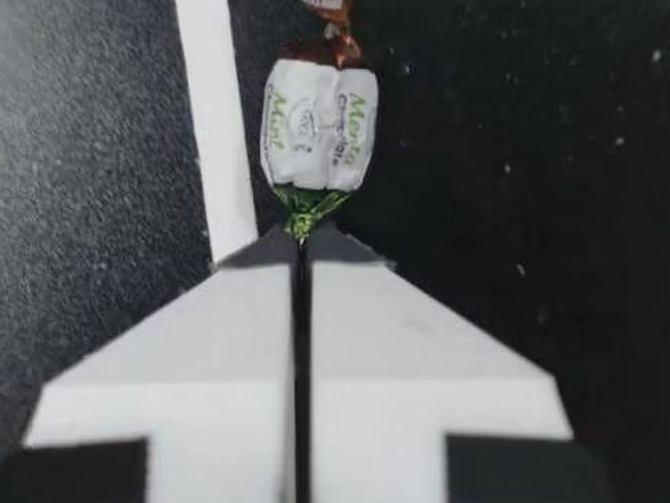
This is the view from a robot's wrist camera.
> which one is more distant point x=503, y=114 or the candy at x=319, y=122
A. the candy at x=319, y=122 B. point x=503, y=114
B.
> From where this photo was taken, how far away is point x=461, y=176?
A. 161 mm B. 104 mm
A.
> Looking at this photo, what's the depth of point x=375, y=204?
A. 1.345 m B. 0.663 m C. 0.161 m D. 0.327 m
C.
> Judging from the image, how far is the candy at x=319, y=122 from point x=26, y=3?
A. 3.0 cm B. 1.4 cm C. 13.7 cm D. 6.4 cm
D.
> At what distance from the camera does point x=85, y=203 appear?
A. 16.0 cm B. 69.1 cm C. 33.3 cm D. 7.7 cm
A.
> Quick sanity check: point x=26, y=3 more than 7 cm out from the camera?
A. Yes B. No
A.
